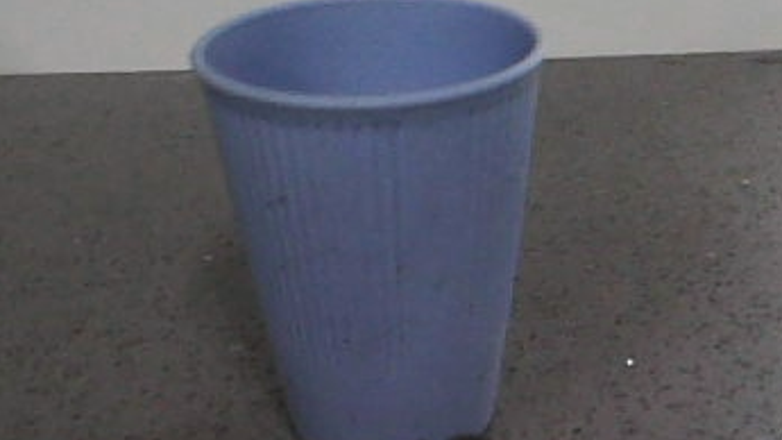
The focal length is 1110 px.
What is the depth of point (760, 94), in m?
0.50
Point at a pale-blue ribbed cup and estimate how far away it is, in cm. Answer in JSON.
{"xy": [370, 221], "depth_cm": 23.7}
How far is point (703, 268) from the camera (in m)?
0.37
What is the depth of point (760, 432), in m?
0.29
